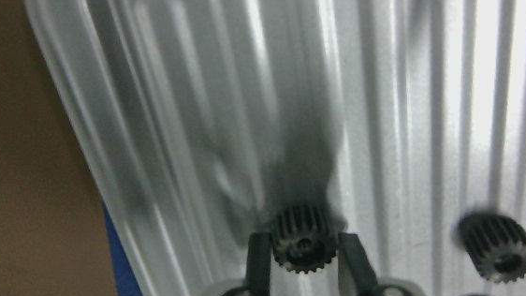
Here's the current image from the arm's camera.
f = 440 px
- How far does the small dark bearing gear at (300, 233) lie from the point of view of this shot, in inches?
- 5.5 in
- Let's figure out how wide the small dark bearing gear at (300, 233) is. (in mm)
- 21 mm
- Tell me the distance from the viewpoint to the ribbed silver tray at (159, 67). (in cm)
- 12.6 cm
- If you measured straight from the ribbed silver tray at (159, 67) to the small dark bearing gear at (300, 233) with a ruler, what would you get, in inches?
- 2.7 in
